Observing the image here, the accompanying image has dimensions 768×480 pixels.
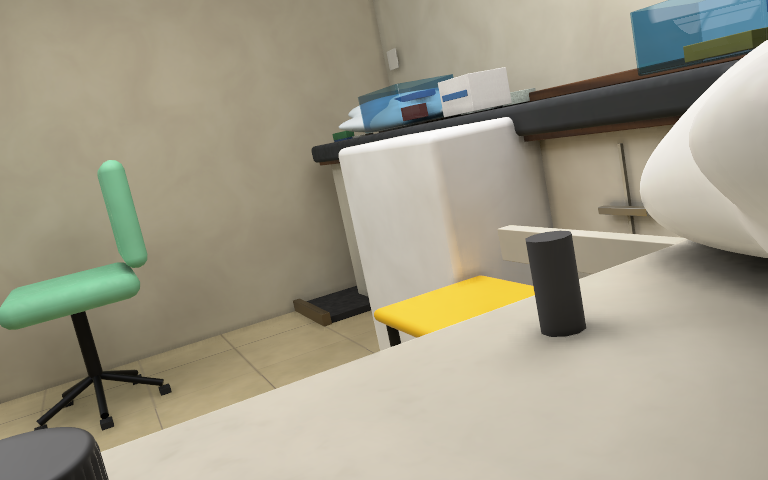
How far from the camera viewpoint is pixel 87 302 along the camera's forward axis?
268.3cm

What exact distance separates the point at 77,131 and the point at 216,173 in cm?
76.4

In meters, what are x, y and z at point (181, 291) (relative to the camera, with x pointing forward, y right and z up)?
(3.740, -1.180, -0.300)

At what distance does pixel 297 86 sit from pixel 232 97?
41.1 centimetres

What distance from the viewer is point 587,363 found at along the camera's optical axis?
52.8 centimetres

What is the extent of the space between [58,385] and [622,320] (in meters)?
3.584

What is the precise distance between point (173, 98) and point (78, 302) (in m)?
1.453

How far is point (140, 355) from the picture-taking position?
366.6 cm

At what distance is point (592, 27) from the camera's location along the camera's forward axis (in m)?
2.570

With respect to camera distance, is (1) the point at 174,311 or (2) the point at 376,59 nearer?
(1) the point at 174,311

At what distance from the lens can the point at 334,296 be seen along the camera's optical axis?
4.044 metres

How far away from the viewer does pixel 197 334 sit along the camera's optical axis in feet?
12.453

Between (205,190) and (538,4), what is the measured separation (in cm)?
210.3

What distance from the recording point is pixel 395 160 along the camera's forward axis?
7.177 ft

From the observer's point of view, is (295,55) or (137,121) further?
(295,55)

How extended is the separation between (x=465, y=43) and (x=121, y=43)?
1.873 metres

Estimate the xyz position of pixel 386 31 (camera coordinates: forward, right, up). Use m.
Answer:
(4.079, 0.016, 1.325)

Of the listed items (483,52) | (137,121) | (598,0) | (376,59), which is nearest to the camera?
(598,0)

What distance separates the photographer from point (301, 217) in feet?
13.199

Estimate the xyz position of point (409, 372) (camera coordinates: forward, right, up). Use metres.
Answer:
(0.588, 0.023, -0.121)

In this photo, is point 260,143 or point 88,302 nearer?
point 88,302

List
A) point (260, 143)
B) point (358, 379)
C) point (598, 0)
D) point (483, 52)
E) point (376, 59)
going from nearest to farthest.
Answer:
point (358, 379)
point (598, 0)
point (483, 52)
point (260, 143)
point (376, 59)

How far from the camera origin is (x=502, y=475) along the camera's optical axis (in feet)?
1.290
